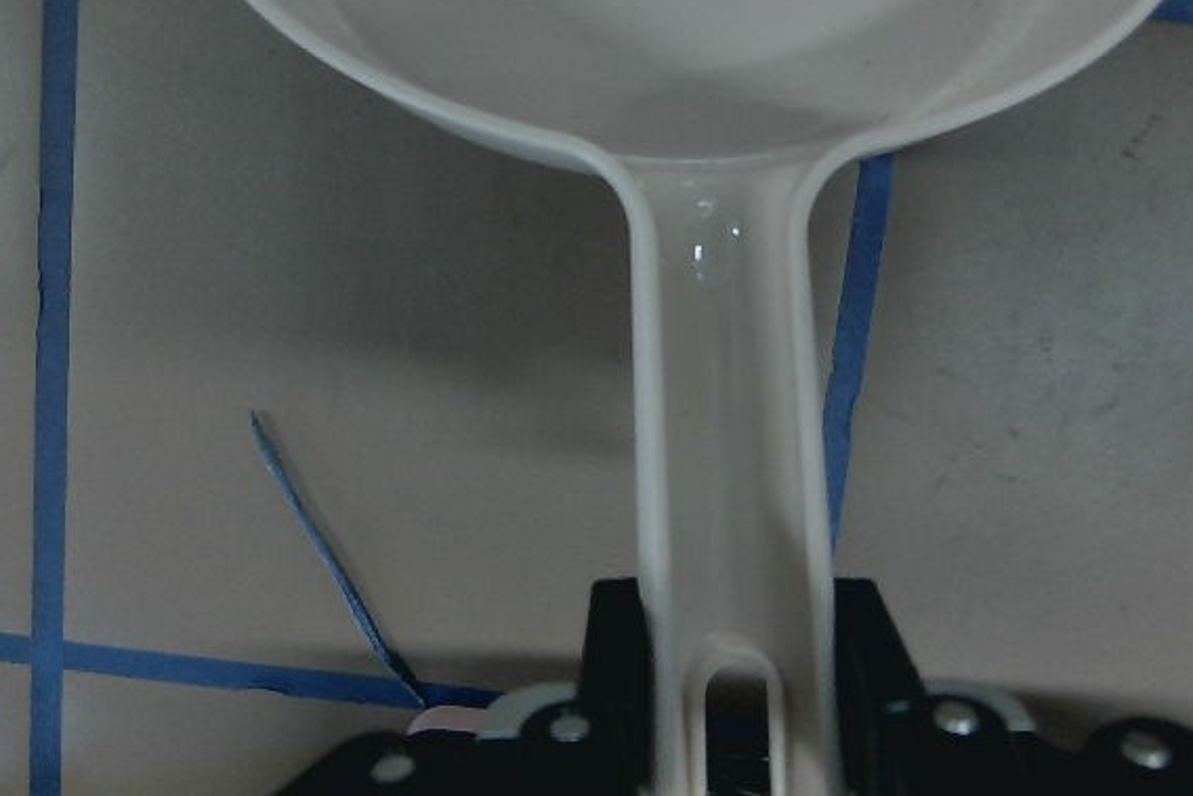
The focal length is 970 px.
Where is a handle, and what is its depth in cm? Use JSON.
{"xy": [731, 511], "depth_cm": 15.7}
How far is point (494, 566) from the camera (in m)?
0.295
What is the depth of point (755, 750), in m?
0.148
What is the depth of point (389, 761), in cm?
10.4
